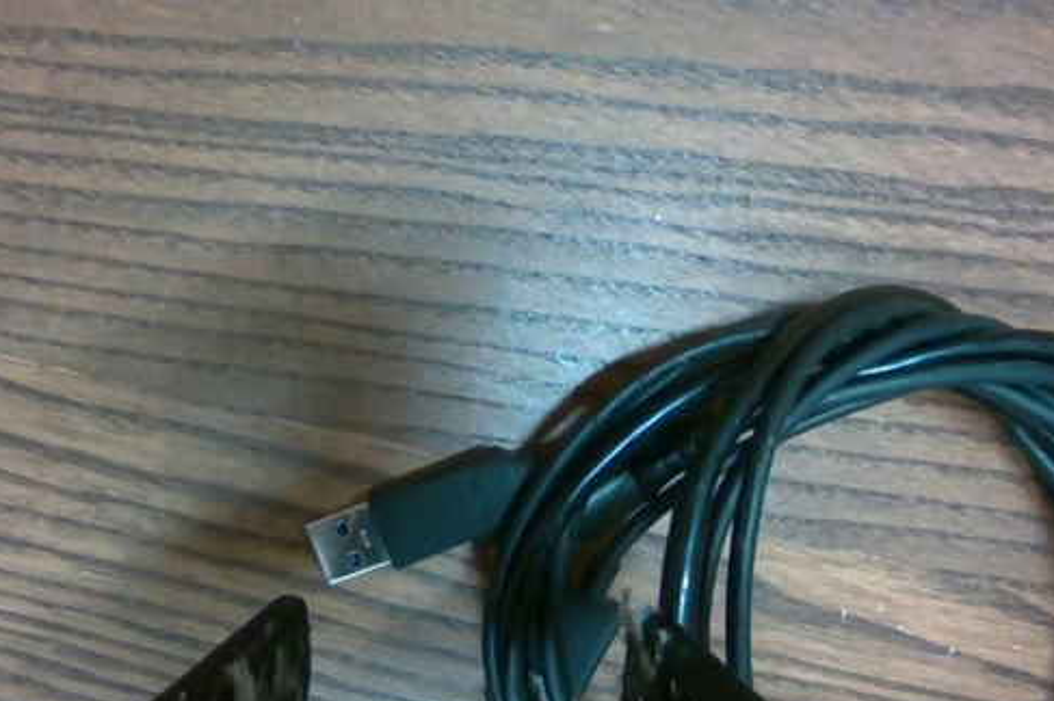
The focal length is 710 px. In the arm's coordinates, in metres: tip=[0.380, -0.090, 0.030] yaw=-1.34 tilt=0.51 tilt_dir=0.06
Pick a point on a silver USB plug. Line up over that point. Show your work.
Silver USB plug: pixel (401, 526)
Going straight down, the gripper lands at: (453, 579)
Gap right in the image ≈ -0.010 m
Gap up in the image ≈ 0.011 m
Image right, in the arm's axes = (cos(yaw), sin(yaw)) = (cos(-1.34), sin(-1.34)) = (0.229, -0.973)
Image up, in the arm's axes = (-sin(yaw), cos(yaw)) = (0.973, 0.229)
Move = gap right × image right + gap up × image up = -0.010 × (0.229, -0.973) + 0.011 × (0.973, 0.229) = (0.008, 0.012) m
Target = tip + move = (0.380, -0.090) + (0.008, 0.012) = (0.388, -0.078) m
Length of the move = √(0.008² + 0.012²) = 0.014 m
Lined up before the move (within 0.02 m)? 0.014 < 0.02, so yes
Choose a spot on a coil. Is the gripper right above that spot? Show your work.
Coil: pixel (788, 386)
Going straight down, the gripper lands at: (453, 579)
Gap right in the image ≈ 0.054 m
Gap up in the image ≈ 0.036 m
Image right, in the arm's axes = (cos(yaw), sin(yaw)) = (cos(-1.34), sin(-1.34)) = (0.229, -0.973)
Image up, in the arm's axes = (-sin(yaw), cos(yaw)) = (0.973, 0.229)
Move = gap right × image right + gap up × image up = 0.054 × (0.229, -0.973) + 0.036 × (0.973, 0.229) = (0.047, -0.044) m
Target = tip + move = (0.380, -0.090) + (0.047, -0.044) = (0.427, -0.134) m
Length of the move = √(0.047² + (-0.044)²) = 0.064 m
Lined up (within 0.02 m)? 0.064 ≥ 0.02, so no
